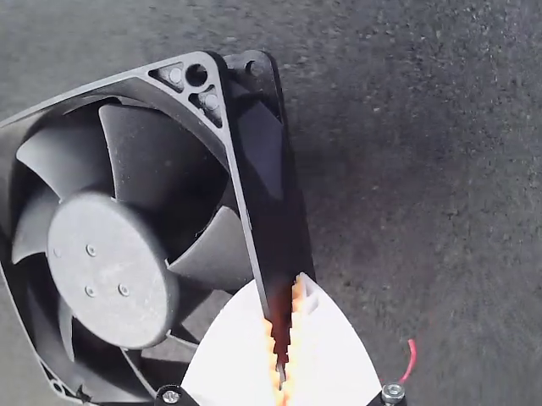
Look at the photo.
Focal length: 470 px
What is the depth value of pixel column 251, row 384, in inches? Pixel column 251, row 384 has a depth from the camera of 4.2 in.
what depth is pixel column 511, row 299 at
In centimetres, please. The distance between the lens and pixel column 511, row 299 is 15.8 cm.
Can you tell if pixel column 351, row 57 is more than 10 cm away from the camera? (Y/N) Y
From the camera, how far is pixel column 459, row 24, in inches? The depth of pixel column 459, row 24 is 5.0 in.
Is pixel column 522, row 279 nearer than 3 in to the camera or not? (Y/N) N
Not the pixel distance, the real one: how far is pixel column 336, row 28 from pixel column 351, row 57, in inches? Measured in 3D, the distance from pixel column 336, row 28 to pixel column 351, row 57 is 0.4 in.
